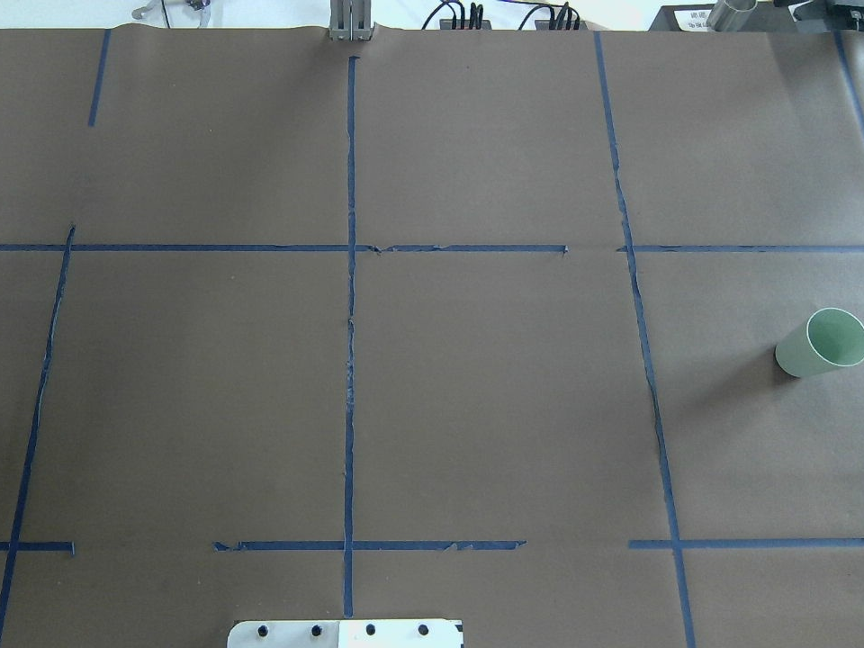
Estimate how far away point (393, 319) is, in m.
0.861
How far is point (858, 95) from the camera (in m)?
1.000
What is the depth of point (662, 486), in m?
0.786
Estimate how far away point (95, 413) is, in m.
0.815
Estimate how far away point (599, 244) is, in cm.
90.2
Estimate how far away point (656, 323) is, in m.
0.859
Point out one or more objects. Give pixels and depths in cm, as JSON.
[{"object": "small metal cup", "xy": [726, 15], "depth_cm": 107.5}]
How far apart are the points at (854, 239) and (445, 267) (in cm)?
59.6
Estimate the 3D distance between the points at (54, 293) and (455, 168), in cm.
60.6
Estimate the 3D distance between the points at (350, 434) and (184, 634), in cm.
30.0
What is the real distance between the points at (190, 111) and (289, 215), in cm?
24.7
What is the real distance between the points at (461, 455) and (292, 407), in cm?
22.7
